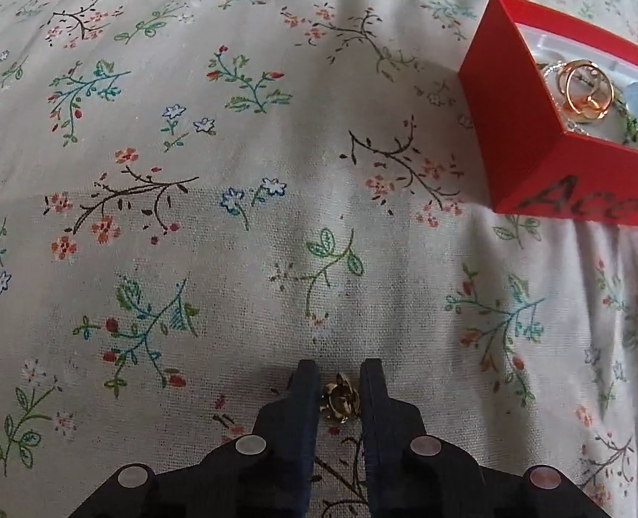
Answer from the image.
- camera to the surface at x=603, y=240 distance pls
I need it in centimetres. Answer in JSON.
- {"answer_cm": 15.1}
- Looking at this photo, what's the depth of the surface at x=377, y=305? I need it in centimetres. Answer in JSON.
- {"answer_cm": 12.8}
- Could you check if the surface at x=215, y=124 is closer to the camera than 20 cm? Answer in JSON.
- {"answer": true}
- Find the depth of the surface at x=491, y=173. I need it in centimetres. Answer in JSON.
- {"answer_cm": 15.3}
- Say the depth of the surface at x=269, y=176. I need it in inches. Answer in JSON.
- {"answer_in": 5.4}
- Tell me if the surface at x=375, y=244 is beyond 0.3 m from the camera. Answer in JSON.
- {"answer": false}
